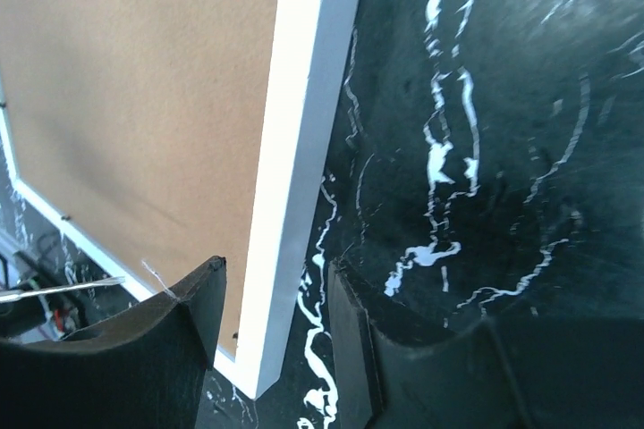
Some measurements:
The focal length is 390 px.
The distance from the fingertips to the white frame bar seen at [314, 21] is 3.5 in.
